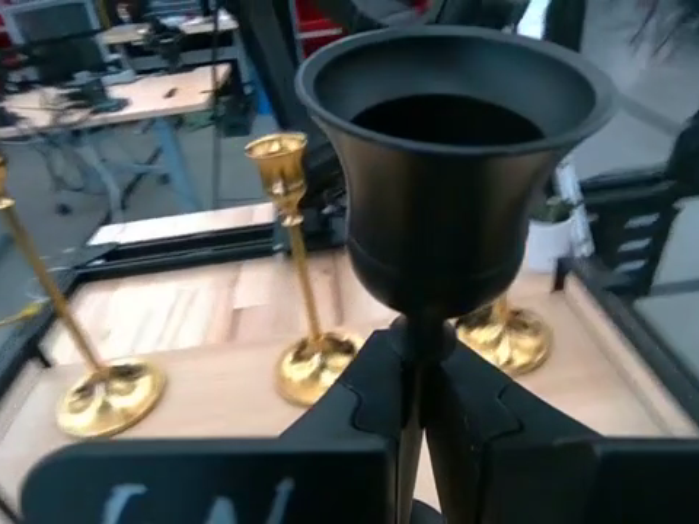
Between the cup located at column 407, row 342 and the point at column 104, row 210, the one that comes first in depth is the cup located at column 407, row 342.
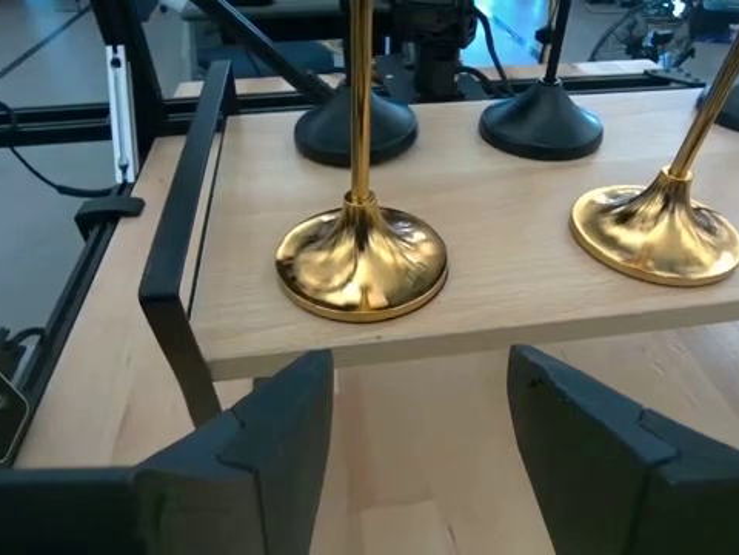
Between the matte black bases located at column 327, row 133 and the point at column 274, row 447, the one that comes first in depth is the point at column 274, row 447.
